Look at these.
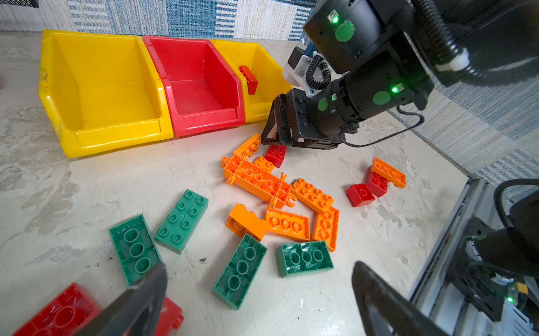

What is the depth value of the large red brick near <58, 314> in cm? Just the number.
15

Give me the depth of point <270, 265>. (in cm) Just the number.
24

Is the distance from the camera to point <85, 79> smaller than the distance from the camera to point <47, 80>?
No

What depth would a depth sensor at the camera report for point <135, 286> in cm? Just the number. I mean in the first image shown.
7

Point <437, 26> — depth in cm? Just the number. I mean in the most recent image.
14

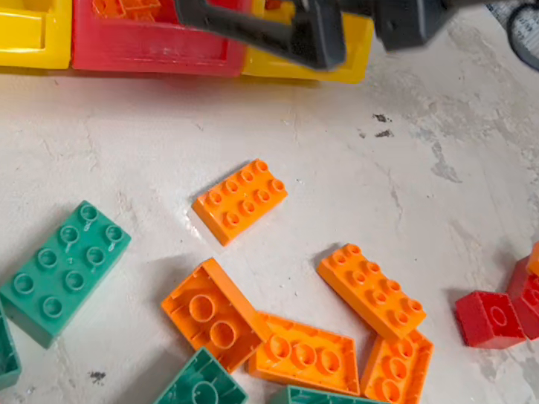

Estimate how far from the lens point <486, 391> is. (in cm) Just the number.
36

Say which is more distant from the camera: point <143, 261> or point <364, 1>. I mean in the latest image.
point <143, 261>

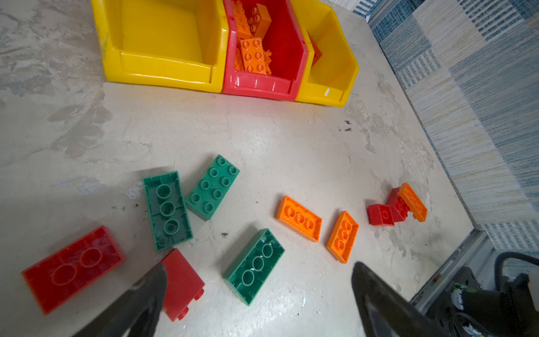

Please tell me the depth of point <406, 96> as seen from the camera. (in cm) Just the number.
65

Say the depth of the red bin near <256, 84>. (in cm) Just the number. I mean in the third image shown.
26

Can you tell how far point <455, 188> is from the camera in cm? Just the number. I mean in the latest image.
56

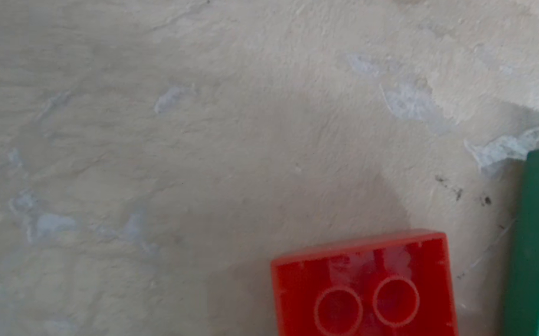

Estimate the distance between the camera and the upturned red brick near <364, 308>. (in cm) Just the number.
10

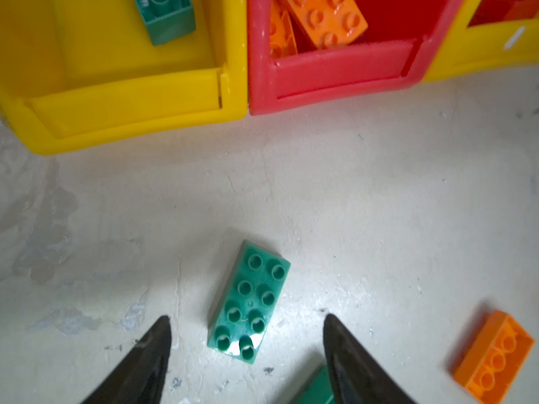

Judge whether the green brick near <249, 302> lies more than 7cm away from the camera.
Yes

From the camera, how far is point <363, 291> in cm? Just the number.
18

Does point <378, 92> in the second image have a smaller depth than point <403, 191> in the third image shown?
No

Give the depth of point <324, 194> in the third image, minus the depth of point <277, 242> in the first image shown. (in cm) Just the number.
4

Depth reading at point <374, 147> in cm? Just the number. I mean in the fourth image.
13

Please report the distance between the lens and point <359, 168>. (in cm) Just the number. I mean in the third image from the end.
36

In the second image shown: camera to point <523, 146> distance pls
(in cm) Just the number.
58

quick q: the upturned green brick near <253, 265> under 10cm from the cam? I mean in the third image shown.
No

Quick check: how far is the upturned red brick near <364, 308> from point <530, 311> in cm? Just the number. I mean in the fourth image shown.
5

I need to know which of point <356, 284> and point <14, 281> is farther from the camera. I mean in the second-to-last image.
point <14, 281>

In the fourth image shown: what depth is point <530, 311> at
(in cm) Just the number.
10

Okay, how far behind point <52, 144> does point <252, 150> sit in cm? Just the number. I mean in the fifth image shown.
6

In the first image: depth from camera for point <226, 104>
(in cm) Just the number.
36

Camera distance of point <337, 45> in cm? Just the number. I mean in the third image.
35

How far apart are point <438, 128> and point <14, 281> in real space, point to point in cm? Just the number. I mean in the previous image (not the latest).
13

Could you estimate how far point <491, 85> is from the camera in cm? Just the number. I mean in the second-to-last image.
12

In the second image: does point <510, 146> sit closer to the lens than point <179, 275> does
No

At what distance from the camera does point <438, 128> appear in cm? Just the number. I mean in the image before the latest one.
12

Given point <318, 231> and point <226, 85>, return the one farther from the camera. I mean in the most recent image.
point <318, 231>

